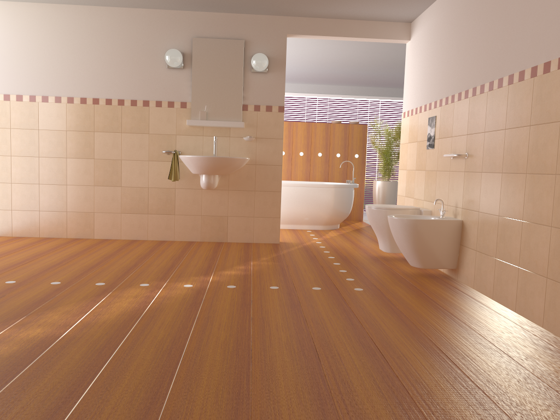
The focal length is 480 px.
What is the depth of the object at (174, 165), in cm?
469.4
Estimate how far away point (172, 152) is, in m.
4.663
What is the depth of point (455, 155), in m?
3.599
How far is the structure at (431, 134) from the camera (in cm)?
420.4
